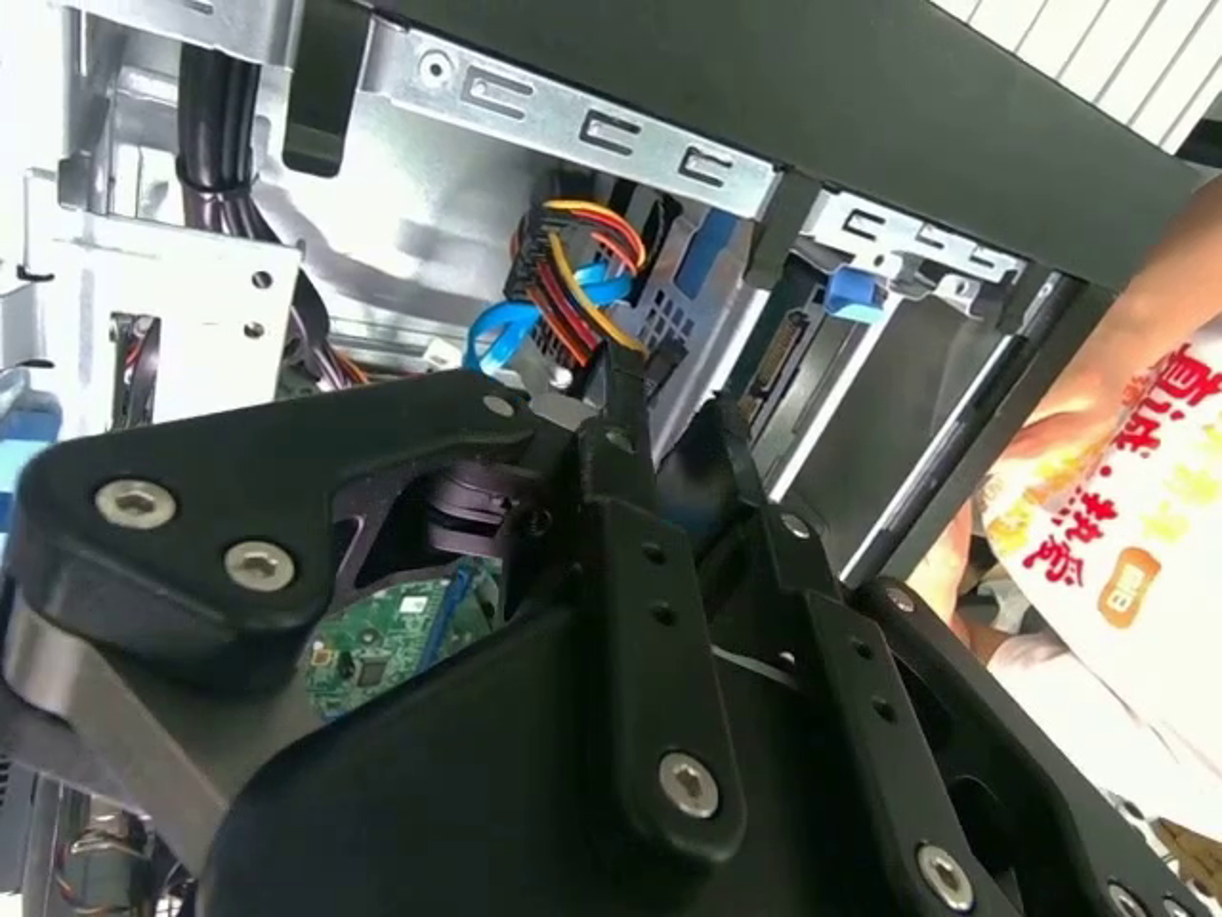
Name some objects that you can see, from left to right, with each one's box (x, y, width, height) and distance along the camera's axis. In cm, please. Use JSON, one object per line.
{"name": "black cable bundle", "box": [178, 44, 175, 344], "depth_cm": 12.9}
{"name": "green circuit board", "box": [306, 579, 145, 139], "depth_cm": 41.3}
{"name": "blue flat cable", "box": [464, 264, 168, 110], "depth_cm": 23.7}
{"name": "blue plastic clip", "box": [825, 266, 59, 59], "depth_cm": 19.9}

